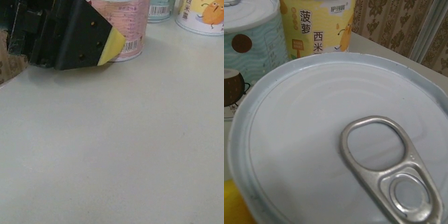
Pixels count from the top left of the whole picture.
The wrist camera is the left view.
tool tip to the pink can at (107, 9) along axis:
17.8 cm.
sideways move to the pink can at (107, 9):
Left: 1.1 cm.
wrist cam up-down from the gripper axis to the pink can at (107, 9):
Up: 6.2 cm.
